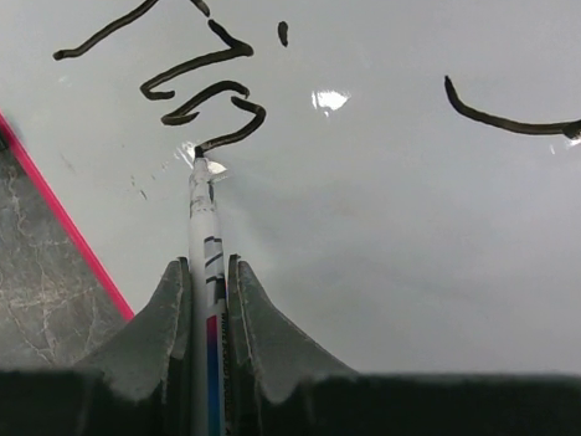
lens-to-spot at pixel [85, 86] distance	19.0 cm
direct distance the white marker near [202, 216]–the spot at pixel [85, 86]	7.6 cm
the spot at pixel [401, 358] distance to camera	19.6 cm
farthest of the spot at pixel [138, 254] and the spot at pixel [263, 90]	the spot at pixel [138, 254]
